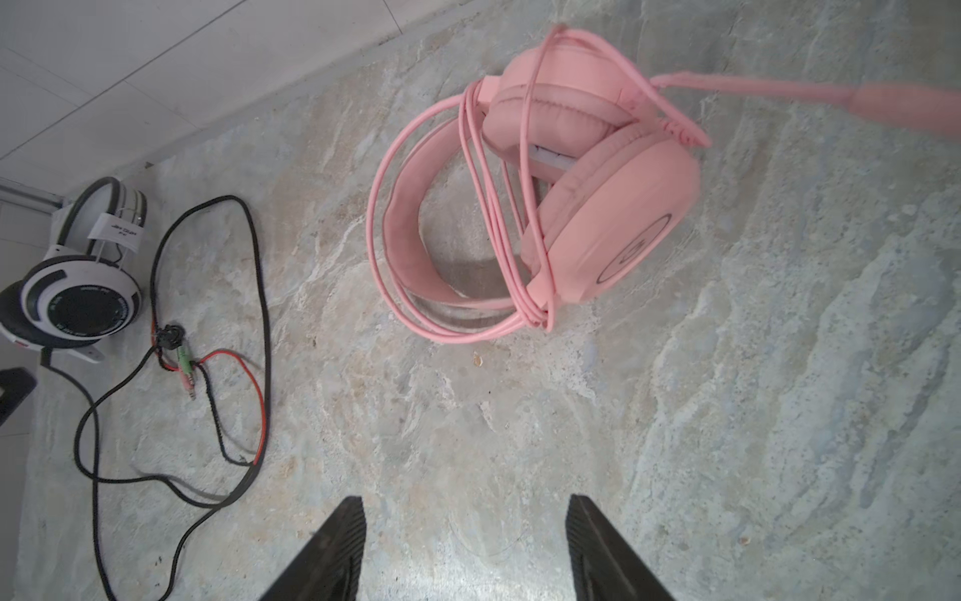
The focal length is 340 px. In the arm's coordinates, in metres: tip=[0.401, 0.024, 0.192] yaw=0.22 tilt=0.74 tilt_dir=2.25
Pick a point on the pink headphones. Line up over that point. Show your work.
Pink headphones: at (565, 117)
Where the gripper would land: (546, 435)
Offset right in the picture ≈ 0.032 m
Offset up in the picture ≈ 0.165 m
Picture right, in the arm's axes = (cos(yaw), sin(yaw)) = (cos(0.22), sin(0.22)) = (0.976, 0.218)
Picture up, in the arm's axes = (-sin(yaw), cos(yaw)) = (-0.218, 0.976)
Move = offset right × picture right + offset up × picture up = 0.032 × (0.976, 0.218) + 0.165 × (-0.218, 0.976) = (-0.005, 0.168) m
Goal = tip + move = (0.401, 0.024) + (-0.005, 0.168) = (0.396, 0.192) m
Distance to move = √((-0.005)² + 0.168²) = 0.168 m
Already lined up (within 0.02 m)? 0.168 ≥ 0.02, so no
